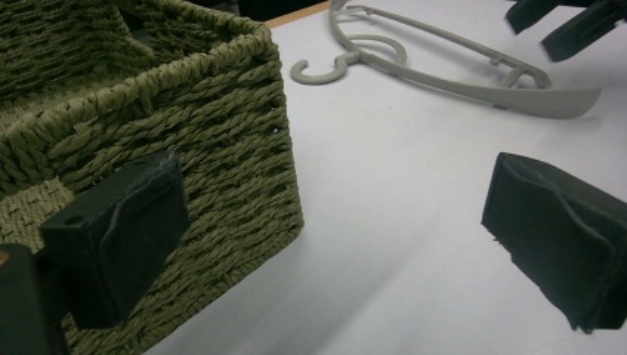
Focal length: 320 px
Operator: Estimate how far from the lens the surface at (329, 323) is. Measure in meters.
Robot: approximately 0.155 m
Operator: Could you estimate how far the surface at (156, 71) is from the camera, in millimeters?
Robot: approximately 100 mm
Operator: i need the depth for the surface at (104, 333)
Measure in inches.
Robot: approximately 5.1 in
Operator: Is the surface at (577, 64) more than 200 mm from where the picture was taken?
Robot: yes
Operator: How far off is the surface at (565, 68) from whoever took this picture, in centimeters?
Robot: approximately 34.6 cm
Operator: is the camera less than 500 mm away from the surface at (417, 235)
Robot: yes
